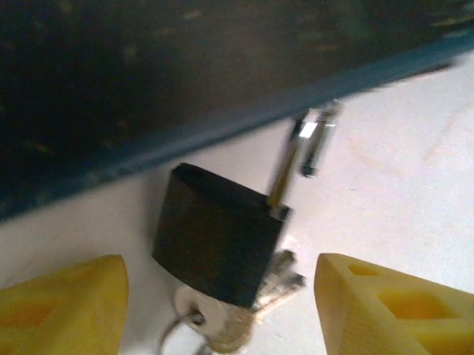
**Question:** On the wrist camera, does the arm need to shift up or down to be pointed dead at the padlock @ (214, 236)?
**Answer:** up

**Question:** Gripper pointing at the key @ (228, 322) with under 0.01 metres of offset from its axis?
**Answer:** No.

